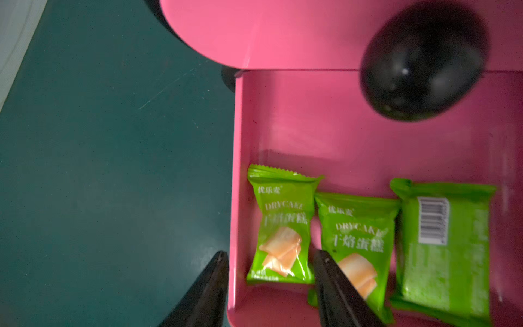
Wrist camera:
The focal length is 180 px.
Moving straight along its axis, the tool tip reaches the level of the pink bottom drawer @ (311,127) after 8.0 centimetres.
For alignment with the pink bottom drawer @ (311,127), the direction of travel is right.
Relative to where the jaws point in the wrist view, the pink bottom drawer @ (311,127) is 4.4 centimetres up.
